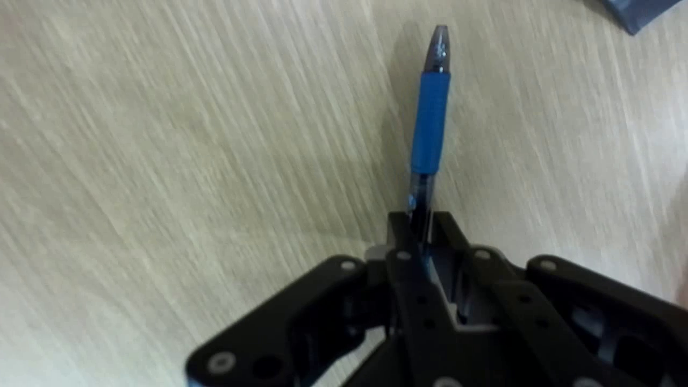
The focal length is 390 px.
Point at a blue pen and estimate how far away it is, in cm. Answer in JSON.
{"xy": [428, 133], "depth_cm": 14.7}
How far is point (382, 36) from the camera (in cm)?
14.7
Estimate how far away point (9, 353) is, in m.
0.204
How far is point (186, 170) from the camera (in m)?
0.167
